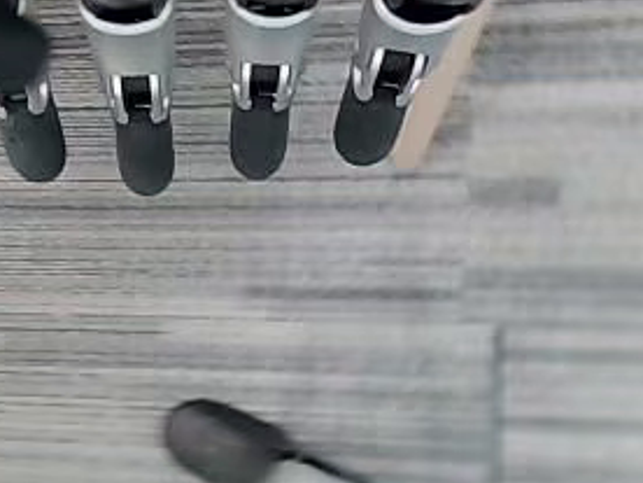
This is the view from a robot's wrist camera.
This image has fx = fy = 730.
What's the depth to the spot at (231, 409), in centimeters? Roughly 59.7 cm from the viewpoint.
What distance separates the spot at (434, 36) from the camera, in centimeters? The spot at (434, 36) sits about 14.3 cm away.
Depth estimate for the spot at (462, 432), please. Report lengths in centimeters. The depth is 61.3 cm.
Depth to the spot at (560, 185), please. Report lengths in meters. Its depth is about 0.640 m.
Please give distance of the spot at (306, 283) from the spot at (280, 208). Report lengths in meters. It's about 0.064 m.
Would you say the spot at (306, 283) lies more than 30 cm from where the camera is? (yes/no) yes
